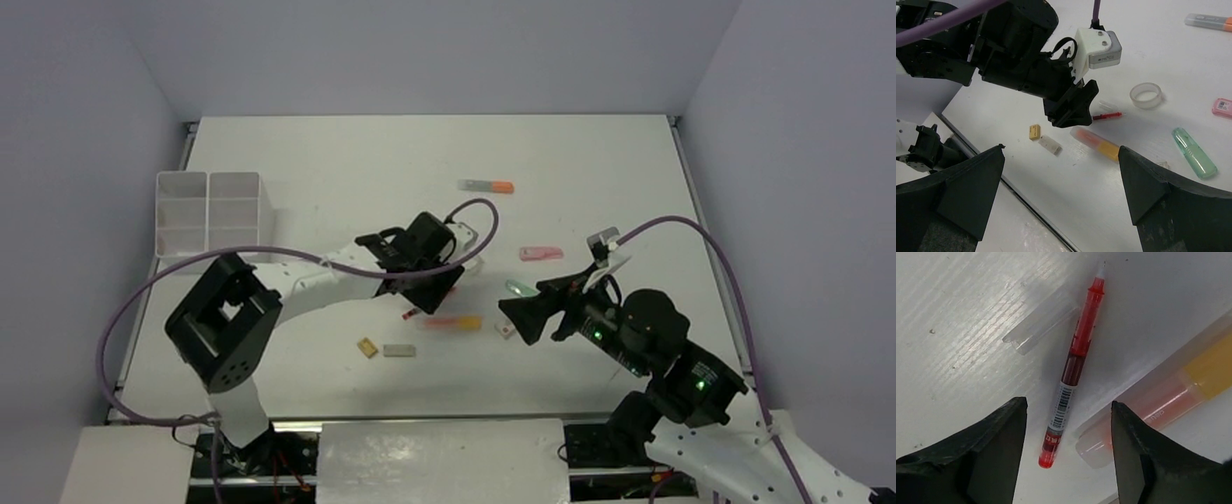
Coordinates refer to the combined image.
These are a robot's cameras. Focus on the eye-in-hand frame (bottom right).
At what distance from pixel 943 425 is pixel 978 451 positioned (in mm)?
119

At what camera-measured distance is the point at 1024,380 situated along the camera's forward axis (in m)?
0.176

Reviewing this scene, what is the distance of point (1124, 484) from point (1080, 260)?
106 mm

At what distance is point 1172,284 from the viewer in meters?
0.151

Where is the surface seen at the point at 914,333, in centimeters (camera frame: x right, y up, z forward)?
(-8.2, 2.4, 16.9)

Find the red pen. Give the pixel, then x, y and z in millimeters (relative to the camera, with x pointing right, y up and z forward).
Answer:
(1075, 366), at (6, 6, 164)

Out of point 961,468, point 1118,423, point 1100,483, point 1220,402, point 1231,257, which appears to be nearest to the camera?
point 961,468

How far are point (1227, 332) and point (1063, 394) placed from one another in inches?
3.73

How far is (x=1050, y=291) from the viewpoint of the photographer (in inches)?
6.15

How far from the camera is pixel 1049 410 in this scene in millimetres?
182

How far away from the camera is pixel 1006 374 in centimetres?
17.5

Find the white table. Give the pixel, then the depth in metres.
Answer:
[924,277], 0.158 metres

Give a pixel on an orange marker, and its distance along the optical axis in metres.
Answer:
[1195, 374], 0.154 metres

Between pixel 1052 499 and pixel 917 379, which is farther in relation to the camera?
pixel 1052 499

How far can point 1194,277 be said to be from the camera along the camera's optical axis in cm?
14.9

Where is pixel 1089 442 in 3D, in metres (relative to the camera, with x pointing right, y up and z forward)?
(0.016, -0.039, 0.184)

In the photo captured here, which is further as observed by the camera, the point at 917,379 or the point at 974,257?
the point at 917,379

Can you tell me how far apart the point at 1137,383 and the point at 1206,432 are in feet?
0.181

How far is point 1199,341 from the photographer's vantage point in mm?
161

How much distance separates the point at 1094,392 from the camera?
0.176m
